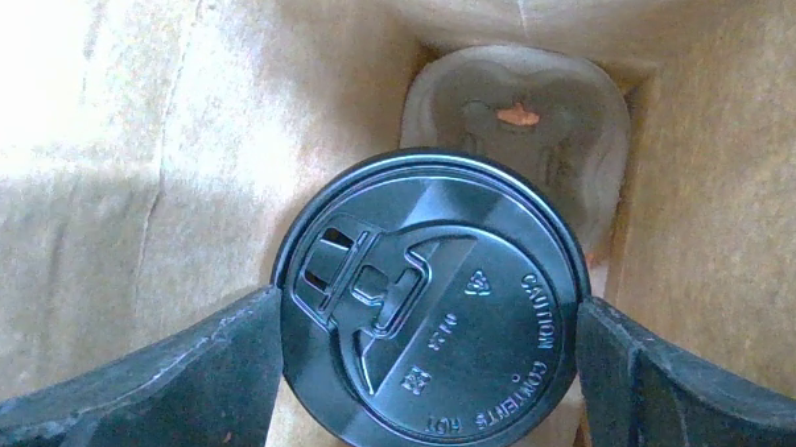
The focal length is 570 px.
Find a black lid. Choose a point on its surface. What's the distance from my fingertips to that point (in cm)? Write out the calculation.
Where the fingertips would meet: at (429, 302), depth ≈ 14.9 cm
Black lid: at (432, 280), depth ≈ 13.7 cm
Forward = object depth - fingertip depth = 13.7 - 14.9 = -1.2 cm
Right of the fingertips ≈ 0.1 cm
Down from the fingertips ≈ -0.7 cm
Total distance = sqrt(forward^2 + right^2 + down^2) = sqrt((-1.2)^2 + 0.1^2 + (-0.7)^2) = 1.4 cm
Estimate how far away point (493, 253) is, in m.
0.14
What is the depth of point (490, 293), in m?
0.14
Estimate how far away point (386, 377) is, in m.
0.14
